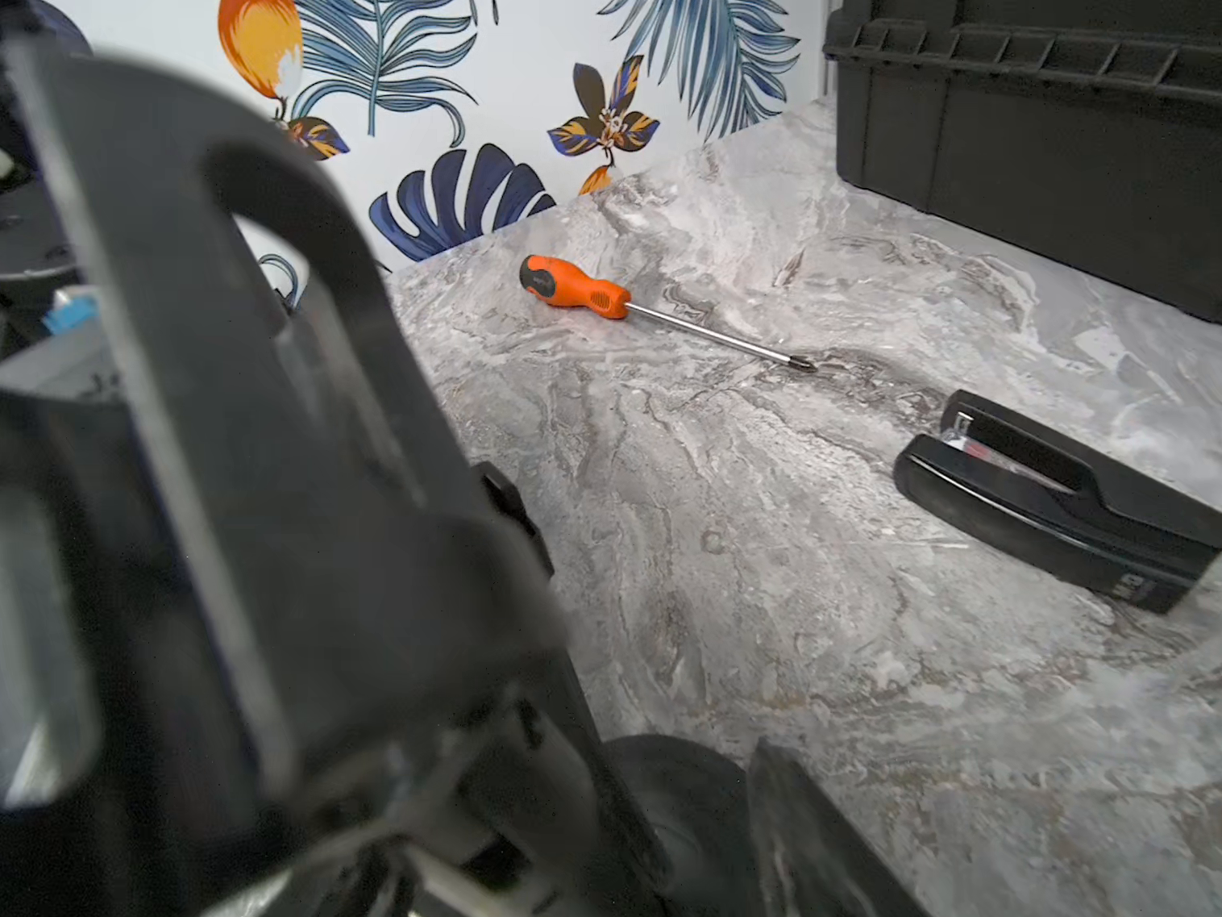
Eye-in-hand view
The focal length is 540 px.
Which one is closer to the lens, the black toolbox or the black stapler, in this image?
Answer:
the black stapler
